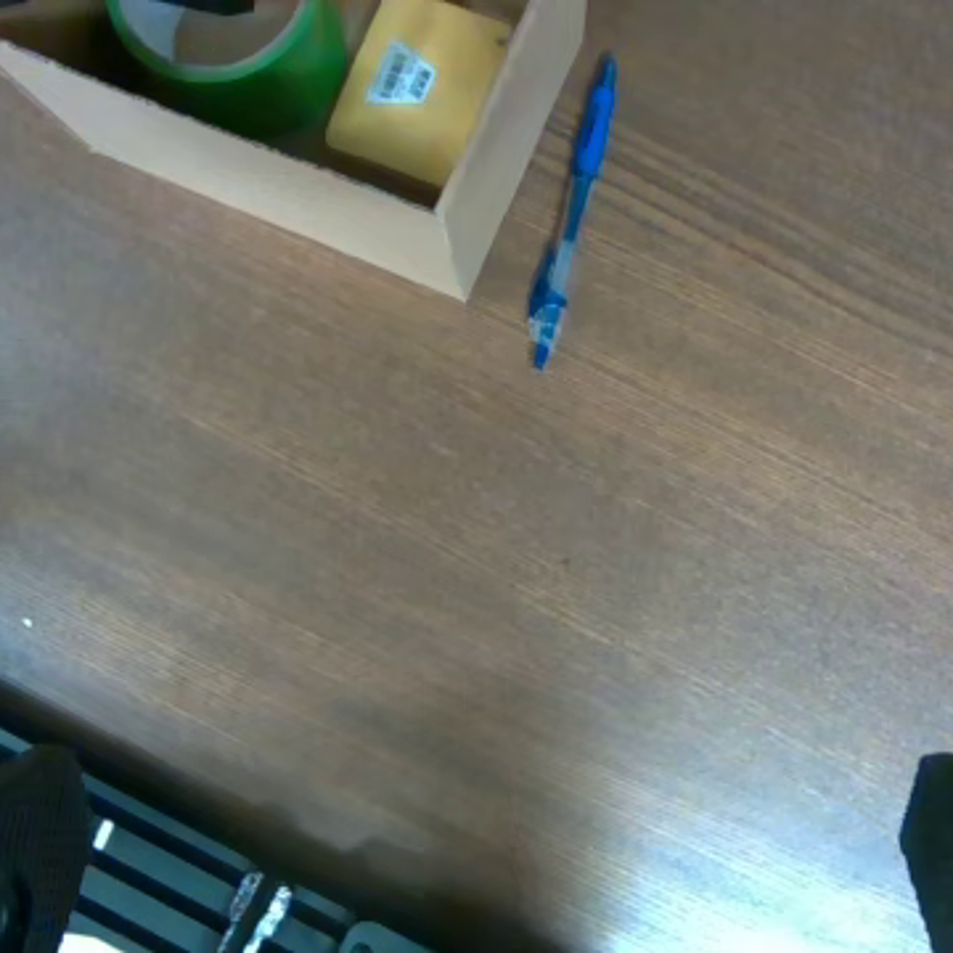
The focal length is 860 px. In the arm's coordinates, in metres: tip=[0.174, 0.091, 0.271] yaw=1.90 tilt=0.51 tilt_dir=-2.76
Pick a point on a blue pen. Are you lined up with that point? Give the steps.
Blue pen: at (599, 109)
Where the gripper would land: (523, 605)
Error right in the picture ~ 0.033 m
Error up in the picture ~ 0.220 m
Picture right, in the arm's axes = (cos(yaw), sin(yaw)) = (cos(1.90), sin(1.90)) = (-0.323, 0.946)
Picture up, in the arm's axes = (-sin(yaw), cos(yaw)) = (-0.946, -0.323)
Move = error right * picture right + error up * picture up = 0.033 * (-0.323, 0.946) + 0.220 * (-0.946, -0.323) = (-0.219, -0.040) m
Goal = tip + move = (0.174, 0.091) + (-0.219, -0.040) = (-0.045, 0.051) m
Distance to move = sqrt((-0.219)**2 + (-0.040)**2) = 0.223 m
Lined up (within 0.02 m)? 0.223 >= 0.02, so no
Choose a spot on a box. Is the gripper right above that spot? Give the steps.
Box: at (292, 183)
Where the gripper would land: (523, 605)
Error right in the picture ~ -0.085 m
Error up in the picture ~ 0.159 m
Picture right, in the arm's axes = (cos(yaw), sin(yaw)) = (cos(1.90), sin(1.90)) = (-0.323, 0.946)
Picture up, in the arm's axes = (-sin(yaw), cos(yaw)) = (-0.946, -0.323)
Move = error right * picture right + error up * picture up = -0.085 * (-0.323, 0.946) + 0.159 * (-0.946, -0.323) = (-0.123, -0.132) m
Goal = tip + move = (0.174, 0.091) + (-0.123, -0.132) = (0.051, -0.041) m
Distance to move = sqrt((-0.123)**2 + (-0.132)**2) = 0.180 m
Lined up (within 0.02 m)? 0.180 >= 0.02, so no
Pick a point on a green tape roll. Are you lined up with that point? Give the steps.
Green tape roll: at (263, 93)
Where the gripper would land: (523, 605)
Error right in the picture ~ -0.111 m
Error up in the picture ~ 0.217 m
Picture right, in the arm's axes = (cos(yaw), sin(yaw)) = (cos(1.90), sin(1.90)) = (-0.323, 0.946)
Picture up, in the arm's axes = (-sin(yaw), cos(yaw)) = (-0.946, -0.323)
Move = error right * picture right + error up * picture up = -0.111 * (-0.323, 0.946) + 0.217 * (-0.946, -0.323) = (-0.169, -0.175) m
Goal = tip + move = (0.174, 0.091) + (-0.169, -0.175) = (0.005, -0.084) m
Distance to move = sqrt((-0.169)**2 + (-0.175)**2) = 0.243 m
Lined up (within 0.02 m)? 0.243 >= 0.02, so no
